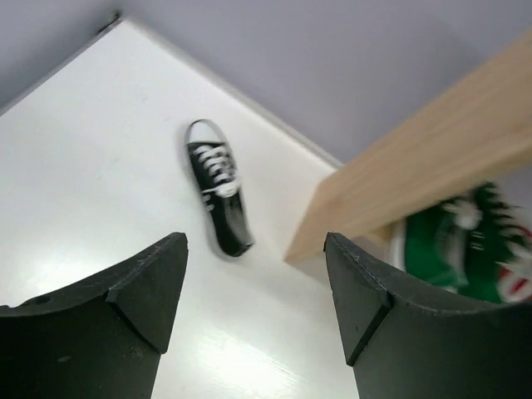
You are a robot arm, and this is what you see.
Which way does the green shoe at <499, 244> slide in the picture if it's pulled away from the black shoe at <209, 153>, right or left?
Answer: right
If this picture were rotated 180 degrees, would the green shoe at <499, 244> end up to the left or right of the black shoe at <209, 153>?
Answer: left
